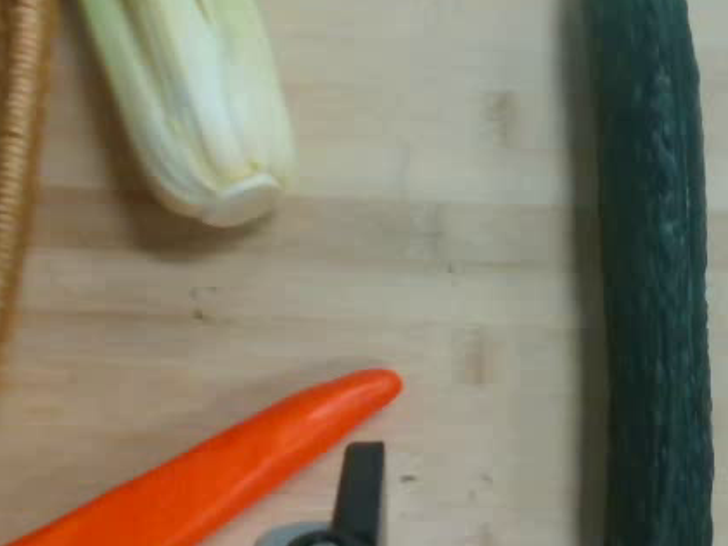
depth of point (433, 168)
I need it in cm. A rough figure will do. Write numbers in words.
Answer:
forty-one centimetres
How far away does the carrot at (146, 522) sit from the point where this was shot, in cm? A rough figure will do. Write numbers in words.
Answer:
thirty-four centimetres
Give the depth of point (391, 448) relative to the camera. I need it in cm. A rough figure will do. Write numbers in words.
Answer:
thirty-seven centimetres
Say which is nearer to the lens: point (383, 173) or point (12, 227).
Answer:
point (12, 227)
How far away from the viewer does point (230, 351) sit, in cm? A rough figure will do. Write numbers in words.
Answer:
thirty-nine centimetres
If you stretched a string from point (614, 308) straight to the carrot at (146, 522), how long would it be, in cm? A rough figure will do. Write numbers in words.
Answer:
seventeen centimetres
